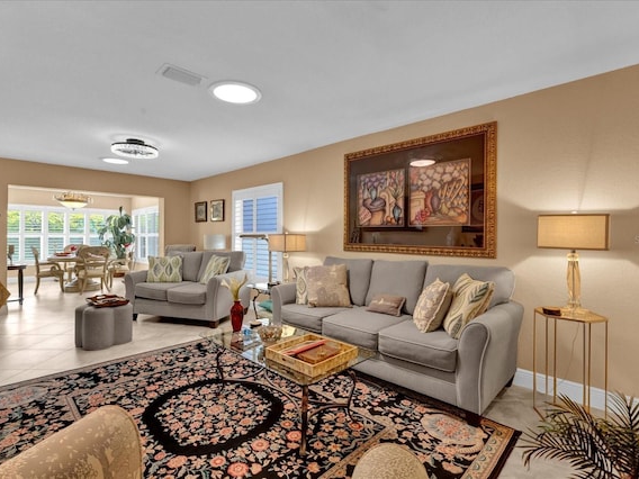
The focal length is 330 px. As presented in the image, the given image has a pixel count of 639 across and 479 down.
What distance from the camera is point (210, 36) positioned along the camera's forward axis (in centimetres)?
209

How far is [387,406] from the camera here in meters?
2.37

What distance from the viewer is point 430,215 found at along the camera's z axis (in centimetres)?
343

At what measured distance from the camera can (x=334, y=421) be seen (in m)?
2.19

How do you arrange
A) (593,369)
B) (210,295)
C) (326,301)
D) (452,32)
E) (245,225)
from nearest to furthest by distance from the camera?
1. (452,32)
2. (593,369)
3. (326,301)
4. (210,295)
5. (245,225)

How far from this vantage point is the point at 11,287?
7348 mm

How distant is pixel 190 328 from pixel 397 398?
2888mm

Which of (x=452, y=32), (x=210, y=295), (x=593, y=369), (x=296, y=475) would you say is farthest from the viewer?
(x=210, y=295)

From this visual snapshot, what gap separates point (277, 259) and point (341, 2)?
389cm

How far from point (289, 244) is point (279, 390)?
6.87 ft

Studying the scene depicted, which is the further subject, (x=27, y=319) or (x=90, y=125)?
(x=27, y=319)

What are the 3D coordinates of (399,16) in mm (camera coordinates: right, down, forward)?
(461, -1284, 1910)

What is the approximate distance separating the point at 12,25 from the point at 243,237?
410 cm

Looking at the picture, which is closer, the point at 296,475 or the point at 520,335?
the point at 296,475

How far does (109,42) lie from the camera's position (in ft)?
7.05

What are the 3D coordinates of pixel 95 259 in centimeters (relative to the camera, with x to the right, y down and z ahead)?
(-465, 41, 682)

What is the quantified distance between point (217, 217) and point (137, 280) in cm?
211

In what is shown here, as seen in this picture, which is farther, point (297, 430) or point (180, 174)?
point (180, 174)

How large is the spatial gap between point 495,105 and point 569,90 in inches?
21.3

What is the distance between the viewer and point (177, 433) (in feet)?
6.69

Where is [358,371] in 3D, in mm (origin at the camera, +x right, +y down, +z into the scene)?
(333, 1140, 2860)

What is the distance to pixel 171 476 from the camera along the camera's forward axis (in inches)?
66.6

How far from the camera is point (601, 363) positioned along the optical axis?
8.15ft
